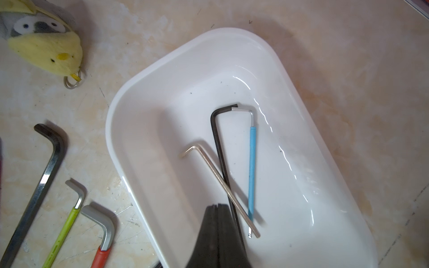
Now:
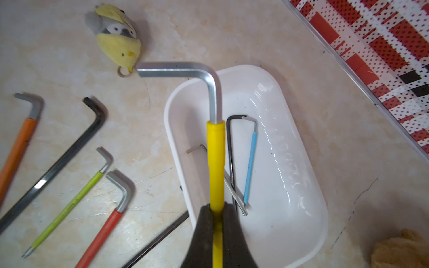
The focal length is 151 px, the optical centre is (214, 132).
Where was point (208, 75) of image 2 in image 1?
moved
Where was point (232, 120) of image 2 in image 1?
[218, 116]
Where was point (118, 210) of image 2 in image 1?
[102, 248]
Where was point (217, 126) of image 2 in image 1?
moved
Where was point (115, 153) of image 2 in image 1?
[87, 183]
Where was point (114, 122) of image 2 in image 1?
[78, 147]
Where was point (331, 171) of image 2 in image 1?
[374, 160]
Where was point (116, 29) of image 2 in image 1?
[26, 26]
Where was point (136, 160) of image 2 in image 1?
[111, 188]
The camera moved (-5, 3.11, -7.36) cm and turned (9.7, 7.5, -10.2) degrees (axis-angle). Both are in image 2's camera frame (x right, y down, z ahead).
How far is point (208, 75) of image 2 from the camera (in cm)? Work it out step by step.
In image 1: it moved, so can't triangulate
Depth by eye ≈ 7.0 cm
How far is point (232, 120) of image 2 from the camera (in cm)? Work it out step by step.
In image 1: (218, 116)
Lens distortion: small
Without the rotation = (218, 116) rotated by (-9.7, -7.5, 10.2) degrees = (199, 141)
Disparity in x = 199 − 232 = -33 px
Pixels from centre = 199 − 214 = -15 px
Depth = (focal length × move right − pixels from centre × move ahead) ÷ disparity = (151 × (-5) − (-15) × (-7.36)) ÷ (-33) = (-755 − 110.4) ÷ (-33) = -865.4 ÷ (-33) = 26.2 cm
